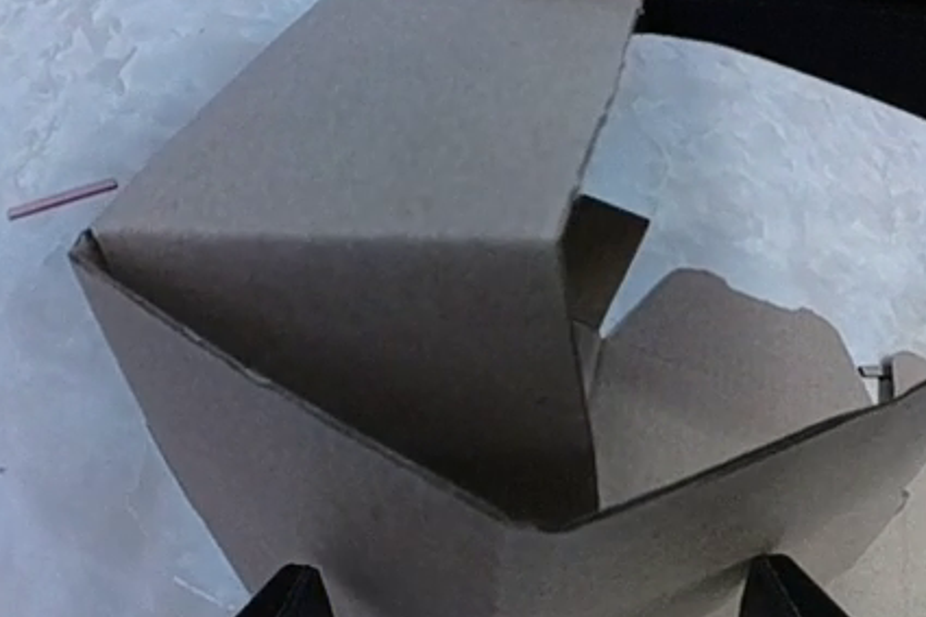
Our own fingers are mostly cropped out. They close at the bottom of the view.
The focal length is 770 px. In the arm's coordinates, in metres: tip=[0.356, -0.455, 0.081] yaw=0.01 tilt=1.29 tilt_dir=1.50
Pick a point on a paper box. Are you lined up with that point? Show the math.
Paper box: at (351, 286)
Where the gripper would land if lowered vertically: (534, 598)
Offset right in the picture: about -0.029 m
Offset up in the picture: about 0.013 m
Picture right, in the arm's axes = (cos(yaw), sin(yaw)) = (cos(0.01), sin(0.01)) = (1.000, 0.010)
Picture up, in the arm's axes = (-sin(yaw), cos(yaw)) = (-0.010, 1.000)
Move = offset right * picture right + offset up * picture up = -0.029 * (1.000, 0.010) + 0.013 * (-0.010, 1.000) = (-0.029, 0.013) m
Target = tip + move = (0.356, -0.455) + (-0.029, 0.013) = (0.327, -0.442) m
Length of the move = sqrt((-0.029)^2 + 0.013^2) = 0.032 m
Lined up (within 0.02 m)? 0.032 >= 0.02, so no
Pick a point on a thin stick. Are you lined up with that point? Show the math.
Thin stick: at (35, 206)
Where the gripper would land if lowered vertically: (534, 598)
Offset right in the picture: about -0.133 m
Offset up in the picture: about 0.111 m
Picture right, in the arm's axes = (cos(yaw), sin(yaw)) = (cos(0.01), sin(0.01)) = (1.000, 0.010)
Picture up, in the arm's axes = (-sin(yaw), cos(yaw)) = (-0.010, 1.000)
Move = offset right * picture right + offset up * picture up = -0.133 * (1.000, 0.010) + 0.111 * (-0.010, 1.000) = (-0.134, 0.110) m
Target = tip + move = (0.356, -0.455) + (-0.134, 0.110) = (0.222, -0.345) m
Length of the move = sqrt((-0.134)^2 + 0.110^2) = 0.173 m
Lined up (within 0.02 m)? 0.173 >= 0.02, so no
